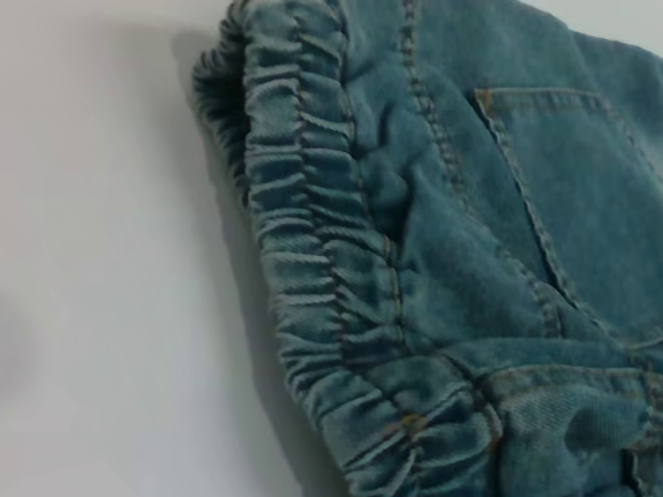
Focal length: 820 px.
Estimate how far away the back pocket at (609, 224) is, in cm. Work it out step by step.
Physical span ≈ 12.6 cm
Opposite edges: (551, 89), (660, 340)
Span in the image = √((660 - 551)² + (340 - 89)²) = 274 px
Distance = focal length · physical span / span in the image = 820 · 12.6 / 274 = 37.7 cm
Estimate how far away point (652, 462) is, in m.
0.319
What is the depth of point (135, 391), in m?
0.235
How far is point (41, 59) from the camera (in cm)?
25.2
